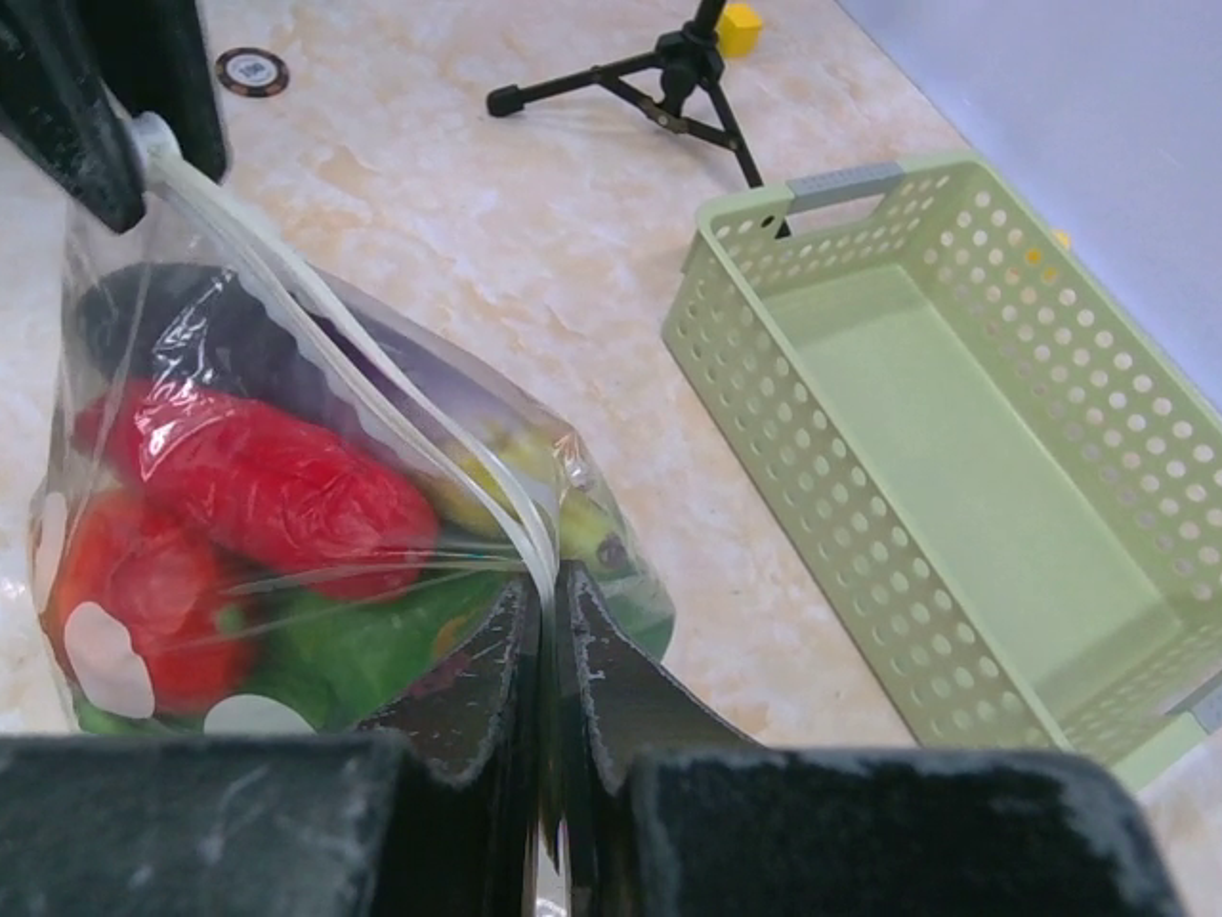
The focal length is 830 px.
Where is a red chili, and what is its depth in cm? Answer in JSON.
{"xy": [262, 478], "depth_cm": 15.7}
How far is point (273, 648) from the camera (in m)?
0.162
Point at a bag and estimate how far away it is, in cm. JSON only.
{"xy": [314, 482], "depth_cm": 15.4}
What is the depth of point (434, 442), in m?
0.150
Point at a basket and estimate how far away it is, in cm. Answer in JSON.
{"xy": [1072, 564], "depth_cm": 44.5}
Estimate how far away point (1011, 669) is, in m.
0.306
